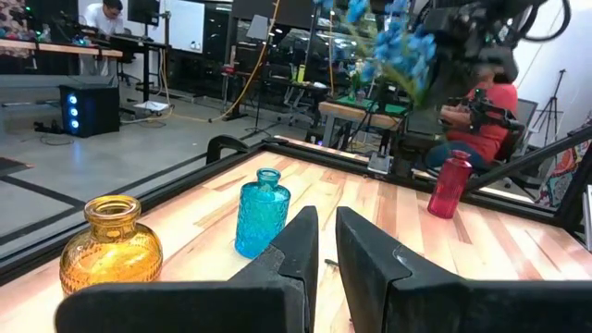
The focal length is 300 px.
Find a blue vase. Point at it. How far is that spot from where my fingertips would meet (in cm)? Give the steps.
Where the fingertips would meet: pixel (326, 221), depth ~ 11.0 cm
Blue vase: pixel (261, 212), depth ~ 35.2 cm
Ahead = object depth - fingertip depth = 35.2 - 11.0 = 24.2 cm
Right of the fingertips ~ -5.4 cm
Down from the fingertips ~ 3.1 cm
Straight-line distance = sqrt(ahead**2 + right**2 + down**2) = sqrt(24.2**2 + (-5.4)**2 + 3.1**2) = 25.0 cm
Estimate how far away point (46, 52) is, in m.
2.727
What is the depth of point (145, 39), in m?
3.577
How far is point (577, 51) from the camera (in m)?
3.454
